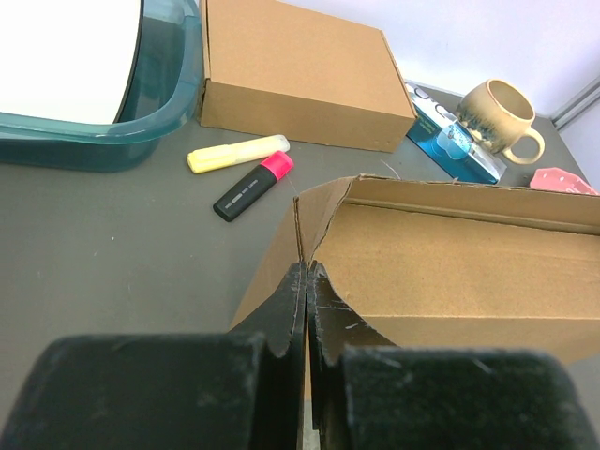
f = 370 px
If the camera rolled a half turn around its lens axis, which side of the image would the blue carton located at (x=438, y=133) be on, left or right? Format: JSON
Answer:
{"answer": "left"}
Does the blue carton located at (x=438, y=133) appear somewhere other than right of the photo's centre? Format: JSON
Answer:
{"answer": "no"}
